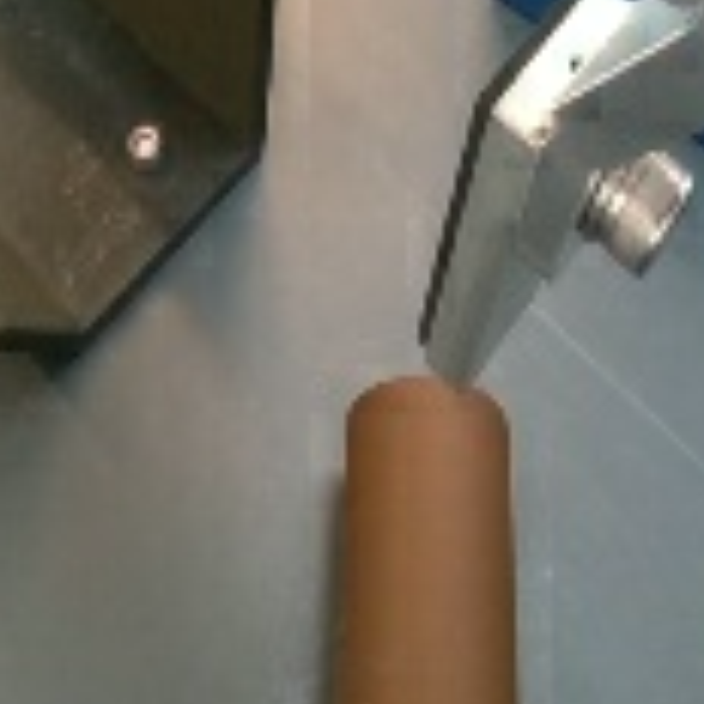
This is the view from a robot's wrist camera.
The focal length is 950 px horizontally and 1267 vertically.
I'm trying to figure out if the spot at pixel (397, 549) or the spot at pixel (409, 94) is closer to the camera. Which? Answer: the spot at pixel (397, 549)
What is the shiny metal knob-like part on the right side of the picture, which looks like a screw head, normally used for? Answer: Fastening or tightening parts together
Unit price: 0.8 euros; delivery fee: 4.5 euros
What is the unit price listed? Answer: 0.8 euros
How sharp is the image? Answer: It is blurry and low in resolution, with soft edges and little fine detail.
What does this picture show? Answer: A close-up of a brown cylindrical object on a grey surface, with an angled metal part touching or just above its end and a dark angular part at the upper left.
